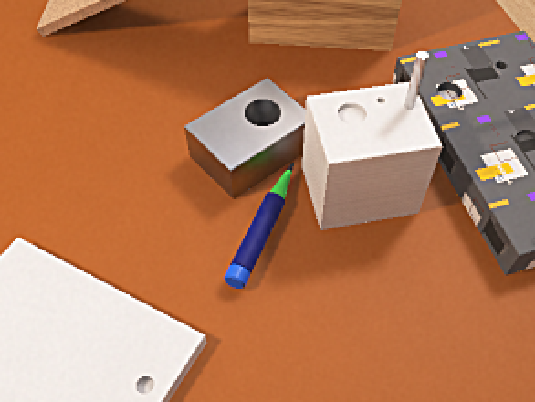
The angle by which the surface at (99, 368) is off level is 0°.
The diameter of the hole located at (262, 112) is 0.023 m.
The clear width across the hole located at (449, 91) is 0.017 m.
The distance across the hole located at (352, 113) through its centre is 0.016 m.
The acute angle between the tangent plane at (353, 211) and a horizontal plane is 90°.
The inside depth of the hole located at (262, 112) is 0.021 m.
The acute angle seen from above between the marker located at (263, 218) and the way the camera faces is 23°.
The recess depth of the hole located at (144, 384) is 0.005 m.
